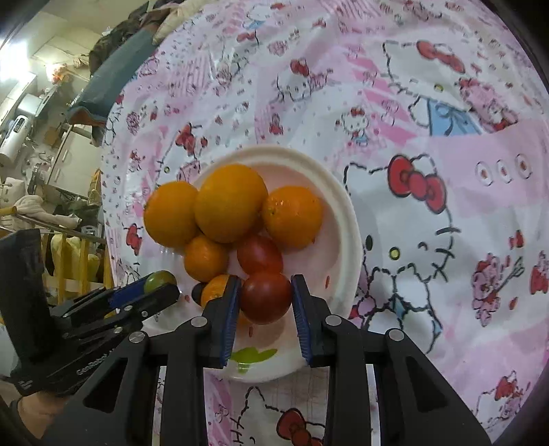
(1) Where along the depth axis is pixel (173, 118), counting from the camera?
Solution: Pixel (173, 118) sits about 12.0 inches away.
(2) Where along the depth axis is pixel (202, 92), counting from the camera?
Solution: Pixel (202, 92) sits about 11.2 inches away.
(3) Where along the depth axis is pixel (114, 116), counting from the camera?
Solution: Pixel (114, 116) sits about 12.3 inches away.
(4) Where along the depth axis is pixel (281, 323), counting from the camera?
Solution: Pixel (281, 323) sits about 5.8 inches away.
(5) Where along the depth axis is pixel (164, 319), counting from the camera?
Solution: Pixel (164, 319) sits about 8.4 inches away.
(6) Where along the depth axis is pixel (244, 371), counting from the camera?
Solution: Pixel (244, 371) sits about 5.1 inches away.
